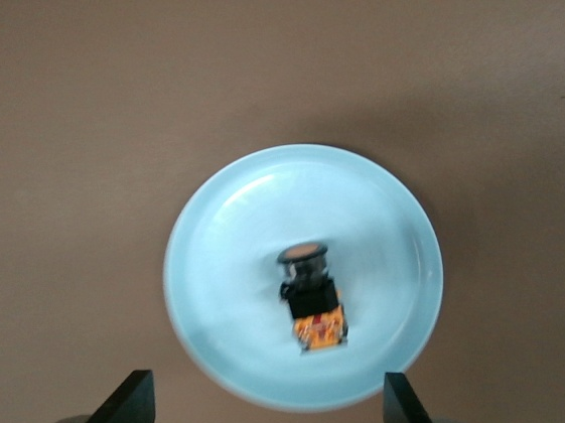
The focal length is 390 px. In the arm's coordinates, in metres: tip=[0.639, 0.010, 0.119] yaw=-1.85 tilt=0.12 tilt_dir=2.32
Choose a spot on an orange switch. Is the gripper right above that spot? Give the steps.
Orange switch: pixel (313, 296)
Going straight down, the gripper lands at: (285, 316)
Offset right in the picture ≈ 0.018 m
Offset up in the picture ≈ 0.013 m
Picture right, in the arm's axes = (cos(yaw), sin(yaw)) = (cos(-1.85), sin(-1.85)) = (-0.276, -0.961)
Picture up, in the arm's axes = (-sin(yaw), cos(yaw)) = (0.961, -0.276)
Move = offset right * picture right + offset up * picture up = 0.018 * (-0.276, -0.961) + 0.013 * (0.961, -0.276) = (0.008, -0.021) m
Goal = tip + move = (0.639, 0.010) + (0.008, -0.021) = (0.647, -0.011) m
Distance to move = sqrt(0.008^2 + (-0.021)^2) = 0.022 m
Lined up (within 0.02 m)? 0.022 >= 0.02, so no
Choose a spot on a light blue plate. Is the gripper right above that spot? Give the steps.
Light blue plate: pixel (232, 228)
Going straight down, the gripper lands at: (285, 316)
Offset right in the picture ≈ -0.037 m
Offset up in the picture ≈ 0.055 m
Picture right, in the arm's axes = (cos(yaw), sin(yaw)) = (cos(-1.85), sin(-1.85)) = (-0.276, -0.961)
Picture up, in the arm's axes = (-sin(yaw), cos(yaw)) = (0.961, -0.276)
Move = offset right * picture right + offset up * picture up = -0.037 * (-0.276, -0.961) + 0.055 * (0.961, -0.276) = (0.063, 0.020) m
Goal = tip + move = (0.639, 0.010) + (0.063, 0.020) = (0.702, 0.030) m
Distance to move = sqrt(0.063^2 + 0.020^2) = 0.066 m
Lined up (within 0.02 m)? 0.066 >= 0.02, so no
